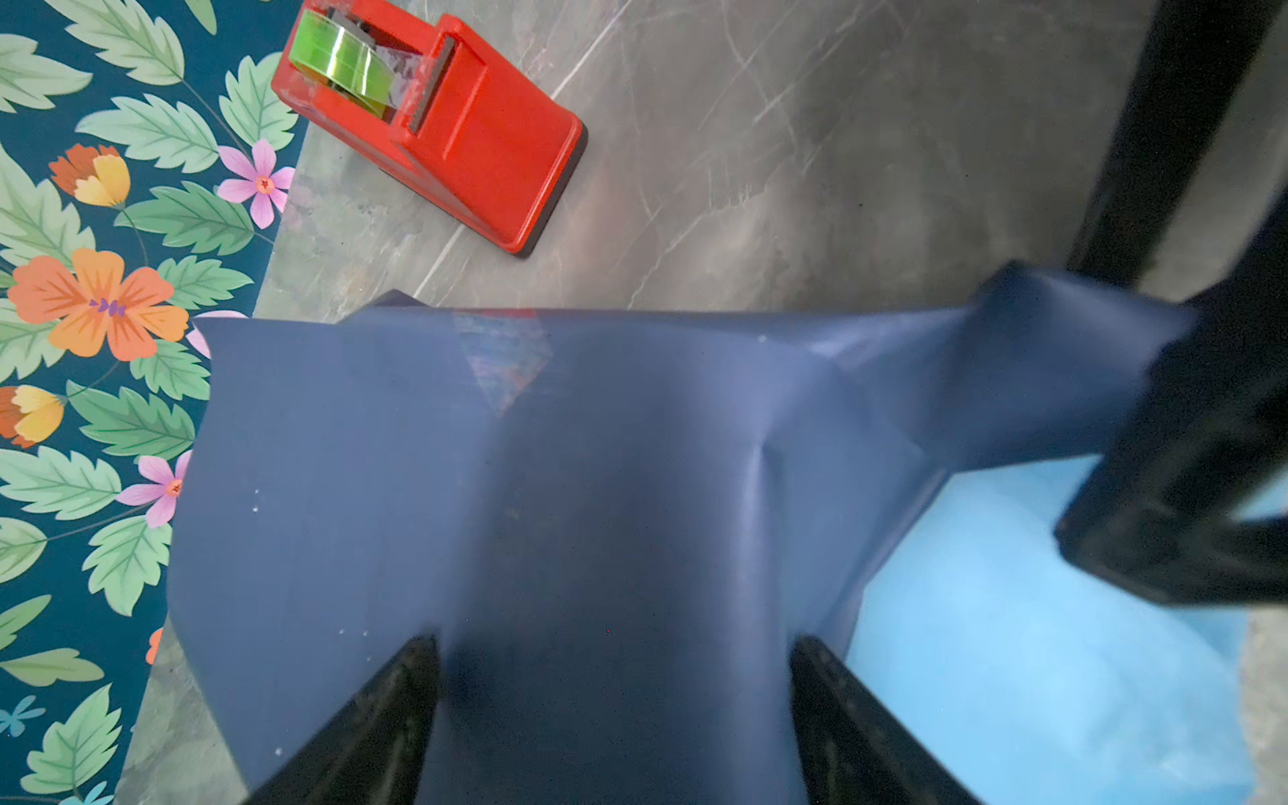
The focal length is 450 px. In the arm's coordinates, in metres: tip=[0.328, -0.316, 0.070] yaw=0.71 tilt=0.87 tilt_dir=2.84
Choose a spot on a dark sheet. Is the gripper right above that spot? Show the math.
Dark sheet: at (610, 496)
Going straight down, the gripper lands at: (614, 667)
Gap right in the image ≈ 0.013 m
Gap up in the image ≈ 0.031 m
Image right, in the arm's axes = (cos(yaw), sin(yaw)) = (cos(0.71), sin(0.71)) = (0.758, 0.652)
Image up, in the arm's axes = (-sin(yaw), cos(yaw)) = (-0.652, 0.758)
Move = gap right × image right + gap up × image up = 0.013 × (0.758, 0.652) + 0.031 × (-0.652, 0.758) = (-0.010, 0.032) m
Goal = tip + move = (0.328, -0.316) + (-0.010, 0.032) = (0.318, -0.284) m
Length of the move = √((-0.010)² + 0.032²) = 0.034 m
Lined up (within 0.02 m)? 0.034 ≥ 0.02, so no
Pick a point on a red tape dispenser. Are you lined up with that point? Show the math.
Red tape dispenser: at (463, 121)
Going straight down, the gripper lands at: (614, 667)
Gap right in the image ≈ -0.063 m
Gap up in the image ≈ 0.158 m
Image right, in the arm's axes = (cos(yaw), sin(yaw)) = (cos(0.71), sin(0.71)) = (0.758, 0.652)
Image up, in the arm's axes = (-sin(yaw), cos(yaw)) = (-0.652, 0.758)
Move = gap right × image right + gap up × image up = -0.063 × (0.758, 0.652) + 0.158 × (-0.652, 0.758) = (-0.151, 0.079) m
Goal = tip + move = (0.328, -0.316) + (-0.151, 0.079) = (0.177, -0.237) m
Length of the move = √((-0.151)² + 0.079²) = 0.170 m
Lined up (within 0.02 m)? 0.170 ≥ 0.02, so no
